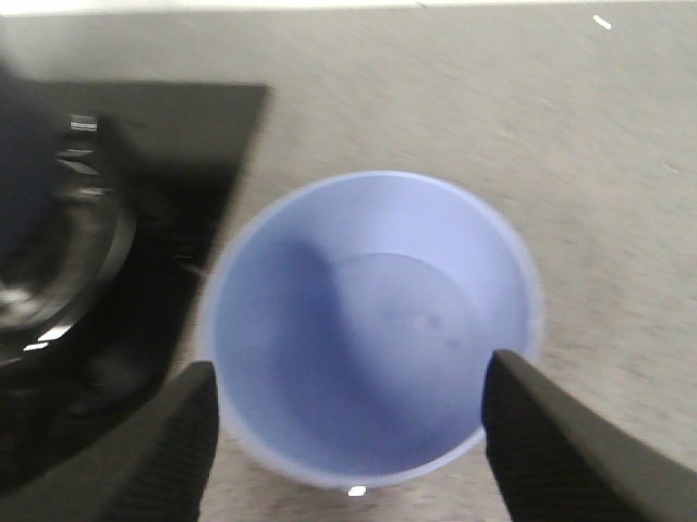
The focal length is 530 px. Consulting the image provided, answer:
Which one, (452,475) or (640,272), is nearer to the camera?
(452,475)

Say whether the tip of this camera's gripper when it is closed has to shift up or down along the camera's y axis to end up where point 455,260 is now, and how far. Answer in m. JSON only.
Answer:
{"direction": "up", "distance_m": 0.026}

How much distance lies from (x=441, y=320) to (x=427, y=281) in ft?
0.077

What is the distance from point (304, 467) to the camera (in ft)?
0.684

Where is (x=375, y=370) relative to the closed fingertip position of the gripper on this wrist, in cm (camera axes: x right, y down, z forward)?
(1.1, 3.2, 16.6)

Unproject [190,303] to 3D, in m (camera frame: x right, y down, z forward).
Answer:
(-0.100, 0.033, 0.329)

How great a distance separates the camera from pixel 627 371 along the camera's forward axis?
0.906ft

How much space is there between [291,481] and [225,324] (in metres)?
0.086

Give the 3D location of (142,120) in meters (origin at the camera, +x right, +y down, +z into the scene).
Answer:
(-0.164, -0.101, 0.418)

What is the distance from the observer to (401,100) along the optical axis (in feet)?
1.298

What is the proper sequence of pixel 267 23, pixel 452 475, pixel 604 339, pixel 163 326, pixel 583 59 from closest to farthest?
pixel 452 475 < pixel 604 339 < pixel 163 326 < pixel 583 59 < pixel 267 23

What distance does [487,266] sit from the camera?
0.256m

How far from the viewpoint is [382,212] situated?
0.940ft

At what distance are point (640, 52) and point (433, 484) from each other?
0.332 metres

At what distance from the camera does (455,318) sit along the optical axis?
0.914 feet

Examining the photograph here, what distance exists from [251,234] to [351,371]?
0.090 metres

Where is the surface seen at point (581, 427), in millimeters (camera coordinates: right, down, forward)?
(35, 27, 82)

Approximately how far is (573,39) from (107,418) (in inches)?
16.06

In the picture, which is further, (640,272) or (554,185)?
(554,185)

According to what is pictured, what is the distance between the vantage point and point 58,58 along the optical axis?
0.484m

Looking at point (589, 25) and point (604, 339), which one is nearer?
point (604, 339)

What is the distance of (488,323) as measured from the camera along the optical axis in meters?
0.260

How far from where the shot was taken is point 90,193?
37.0 cm

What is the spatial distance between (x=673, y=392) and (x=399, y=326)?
14.0 centimetres

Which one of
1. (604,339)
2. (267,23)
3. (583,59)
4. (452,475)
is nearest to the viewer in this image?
(452,475)

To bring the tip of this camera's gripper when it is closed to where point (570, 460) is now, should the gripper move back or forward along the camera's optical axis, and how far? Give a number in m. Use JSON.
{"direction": "back", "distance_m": 0.041}

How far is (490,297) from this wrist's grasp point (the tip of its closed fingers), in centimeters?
15.5
